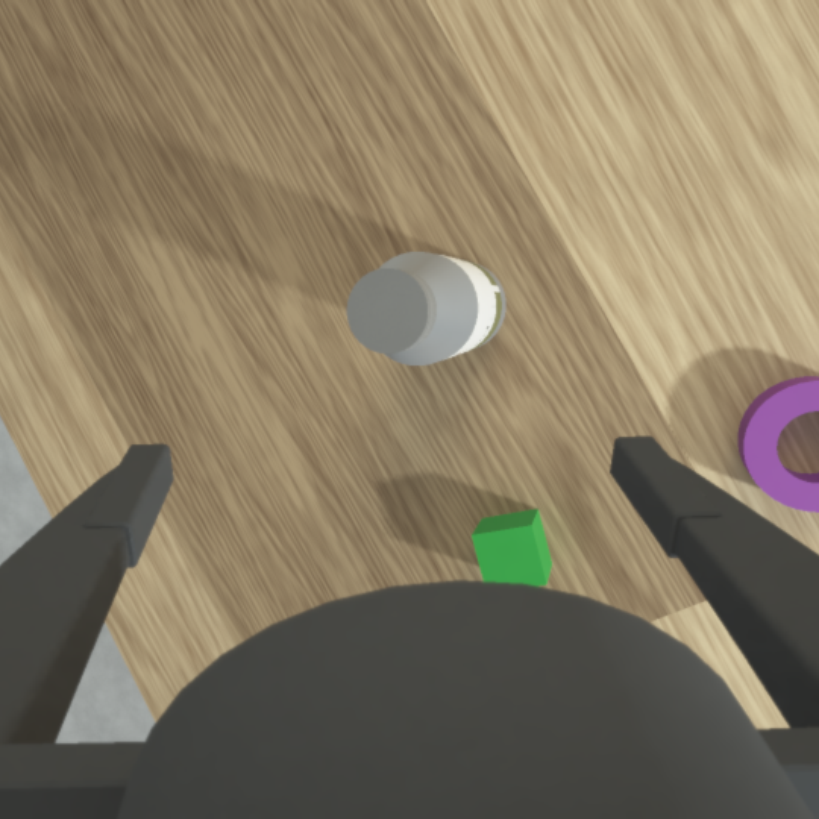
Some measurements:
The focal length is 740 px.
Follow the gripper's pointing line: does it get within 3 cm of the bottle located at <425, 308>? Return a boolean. true
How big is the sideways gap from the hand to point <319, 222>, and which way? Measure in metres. left by 0.024 m
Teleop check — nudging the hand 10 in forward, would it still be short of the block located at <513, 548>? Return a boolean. false
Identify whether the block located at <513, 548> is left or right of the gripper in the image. right
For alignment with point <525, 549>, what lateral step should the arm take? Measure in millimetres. right by 76 mm
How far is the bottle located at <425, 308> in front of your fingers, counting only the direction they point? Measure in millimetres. about 101 mm
